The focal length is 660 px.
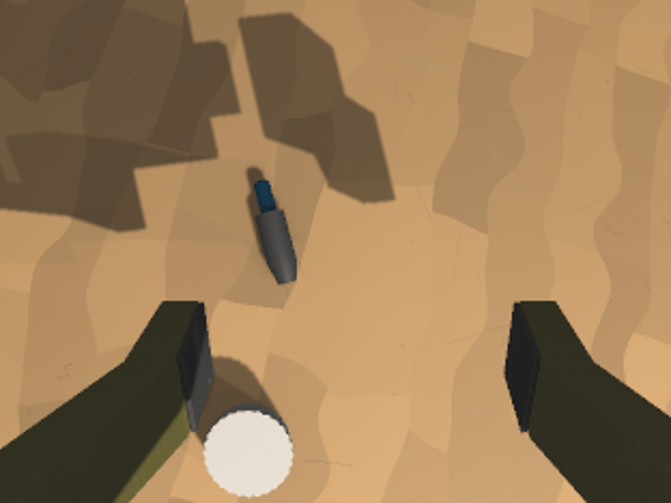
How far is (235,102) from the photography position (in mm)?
222

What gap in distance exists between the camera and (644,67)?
0.790 feet

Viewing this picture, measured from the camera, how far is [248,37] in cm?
22.5

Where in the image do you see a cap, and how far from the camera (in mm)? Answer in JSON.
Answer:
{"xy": [248, 450], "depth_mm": 192}

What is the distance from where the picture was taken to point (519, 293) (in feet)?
0.740

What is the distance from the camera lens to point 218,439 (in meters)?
0.192

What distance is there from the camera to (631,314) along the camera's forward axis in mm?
229

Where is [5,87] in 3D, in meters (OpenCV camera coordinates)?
(-0.119, -0.059, 0.214)

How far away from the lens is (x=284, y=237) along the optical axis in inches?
8.27

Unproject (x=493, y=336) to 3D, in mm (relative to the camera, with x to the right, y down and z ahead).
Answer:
(54, 29, 223)

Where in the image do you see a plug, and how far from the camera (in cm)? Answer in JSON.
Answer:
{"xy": [274, 235], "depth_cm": 20.9}

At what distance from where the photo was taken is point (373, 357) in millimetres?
218
